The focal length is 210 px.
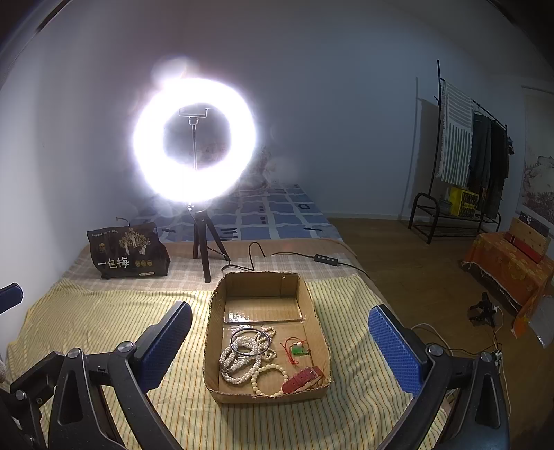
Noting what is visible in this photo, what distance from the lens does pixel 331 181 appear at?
1781 millimetres

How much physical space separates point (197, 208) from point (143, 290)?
0.824 feet

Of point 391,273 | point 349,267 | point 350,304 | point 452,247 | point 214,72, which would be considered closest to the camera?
point 350,304

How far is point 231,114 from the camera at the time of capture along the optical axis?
1.270 feet

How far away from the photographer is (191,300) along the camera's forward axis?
433 mm

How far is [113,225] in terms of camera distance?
764 mm

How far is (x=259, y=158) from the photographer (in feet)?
3.764

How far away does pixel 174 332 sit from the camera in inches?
3.45

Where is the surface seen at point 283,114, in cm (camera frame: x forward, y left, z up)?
(147.7, -3.3, 100.2)

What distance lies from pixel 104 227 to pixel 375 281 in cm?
138.2

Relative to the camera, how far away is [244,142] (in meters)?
0.425

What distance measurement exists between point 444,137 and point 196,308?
6.716 feet

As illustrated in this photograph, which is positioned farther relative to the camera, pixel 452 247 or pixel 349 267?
pixel 452 247

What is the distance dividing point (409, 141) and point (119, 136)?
228.9 centimetres

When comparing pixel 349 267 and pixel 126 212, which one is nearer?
pixel 349 267

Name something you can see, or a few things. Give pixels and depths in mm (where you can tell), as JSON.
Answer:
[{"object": "dark metal bangle", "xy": [249, 341]}, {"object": "clothes rack", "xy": [467, 156]}, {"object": "black snack bag", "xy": [127, 254], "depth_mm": 465}, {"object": "cream bead bracelet", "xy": [271, 379]}, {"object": "shallow cardboard box", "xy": [311, 312], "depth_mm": 361}, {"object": "striped yellow cloth", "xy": [104, 311], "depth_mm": 355}]

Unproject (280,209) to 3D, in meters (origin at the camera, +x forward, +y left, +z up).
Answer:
(1.087, -0.011, 0.160)

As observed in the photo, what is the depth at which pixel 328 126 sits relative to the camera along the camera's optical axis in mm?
1552
